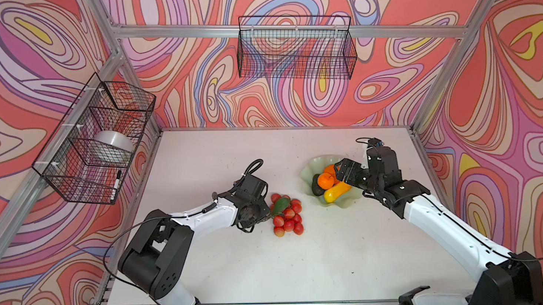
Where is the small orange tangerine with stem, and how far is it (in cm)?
(325, 181), 96.2 cm
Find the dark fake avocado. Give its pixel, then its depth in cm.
(317, 190), 97.7 cm
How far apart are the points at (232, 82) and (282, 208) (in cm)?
55.5
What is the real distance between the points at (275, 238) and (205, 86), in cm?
66.7
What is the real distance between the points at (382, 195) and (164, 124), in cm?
101.5
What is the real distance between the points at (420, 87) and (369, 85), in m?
0.219
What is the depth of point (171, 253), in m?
0.456
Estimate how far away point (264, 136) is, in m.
1.277
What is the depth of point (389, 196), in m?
0.604
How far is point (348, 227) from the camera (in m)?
0.935
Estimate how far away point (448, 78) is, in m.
1.060
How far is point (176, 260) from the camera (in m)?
0.466
